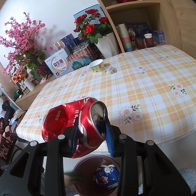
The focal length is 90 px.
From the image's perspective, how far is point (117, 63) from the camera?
50.5cm

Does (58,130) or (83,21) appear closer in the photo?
(58,130)

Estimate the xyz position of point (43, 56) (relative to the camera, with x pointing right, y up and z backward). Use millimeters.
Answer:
(-725, 561, -998)

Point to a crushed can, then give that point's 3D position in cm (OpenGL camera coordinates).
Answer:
(87, 123), at (-1.1, -2.6, -9.4)

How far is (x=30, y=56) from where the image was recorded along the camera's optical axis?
823mm

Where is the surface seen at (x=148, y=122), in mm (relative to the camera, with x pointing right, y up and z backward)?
(129, -63, -208)

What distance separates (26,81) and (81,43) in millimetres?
955

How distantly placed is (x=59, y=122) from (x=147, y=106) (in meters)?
0.231

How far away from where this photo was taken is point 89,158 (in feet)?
1.345

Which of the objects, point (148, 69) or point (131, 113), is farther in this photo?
point (148, 69)

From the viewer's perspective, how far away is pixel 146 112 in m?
0.230

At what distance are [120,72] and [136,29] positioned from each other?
1.996ft

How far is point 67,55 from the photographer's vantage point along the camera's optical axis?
2.395ft

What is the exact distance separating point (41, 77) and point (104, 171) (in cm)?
140.5

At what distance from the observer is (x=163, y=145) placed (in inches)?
6.43

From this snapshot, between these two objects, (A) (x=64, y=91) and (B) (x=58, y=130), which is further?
(A) (x=64, y=91)

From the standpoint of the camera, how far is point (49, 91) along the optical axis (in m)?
0.636

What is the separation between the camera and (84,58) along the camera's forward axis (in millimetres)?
659
